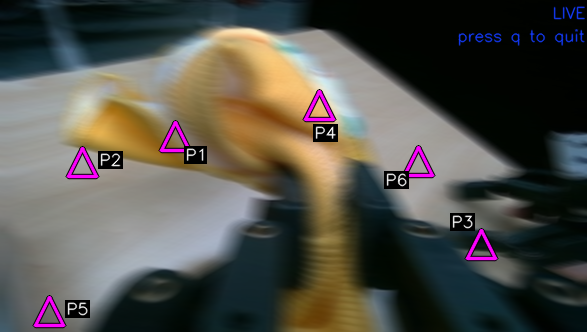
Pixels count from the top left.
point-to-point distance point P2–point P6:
37.2 cm.
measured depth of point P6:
38.3 cm.
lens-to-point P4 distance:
9.2 cm.
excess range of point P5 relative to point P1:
10.2 cm.
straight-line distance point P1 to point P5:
19.5 cm.
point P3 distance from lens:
28.0 cm.
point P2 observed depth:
28.0 cm.
